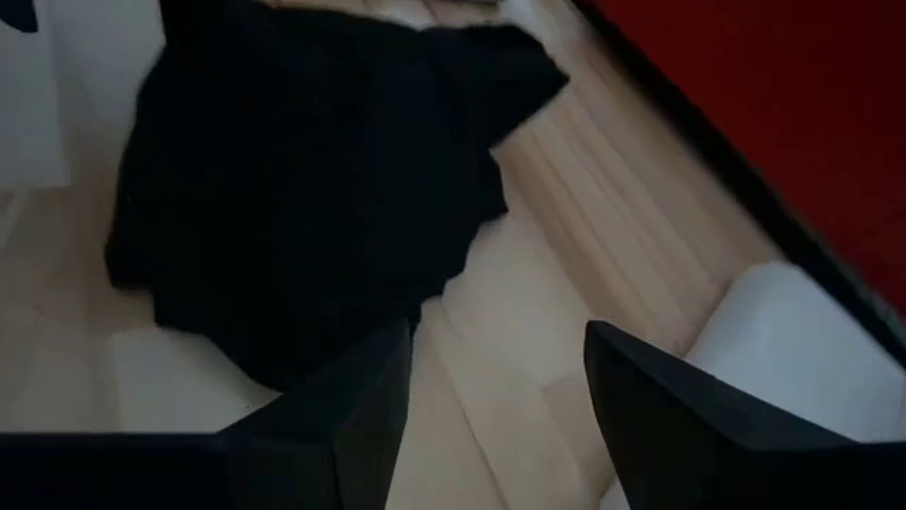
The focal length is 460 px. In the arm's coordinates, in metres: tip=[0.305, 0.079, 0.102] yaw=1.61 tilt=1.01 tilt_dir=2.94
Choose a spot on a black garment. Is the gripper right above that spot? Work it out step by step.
Black garment: at (305, 186)
Where the gripper would land: (385, 443)
Offset right in the image: about -0.055 m
Offset up in the image: about 0.094 m
Image right, in the arm's axes = (cos(yaw), sin(yaw)) = (cos(1.61), sin(1.61)) = (-0.039, 0.999)
Image up, in the arm's axes = (-sin(yaw), cos(yaw)) = (-0.999, -0.039)
Move = offset right * image right + offset up * image up = -0.055 * (-0.039, 0.999) + 0.094 * (-0.999, -0.039) = (-0.092, -0.059) m
New position = tip + move = (0.305, 0.079) + (-0.092, -0.059) = (0.213, 0.020) m
Length of the move = sqrt((-0.092)^2 + (-0.059)^2) = 0.109 m
Lined up (within 0.02 m)? 0.109 >= 0.02, so no
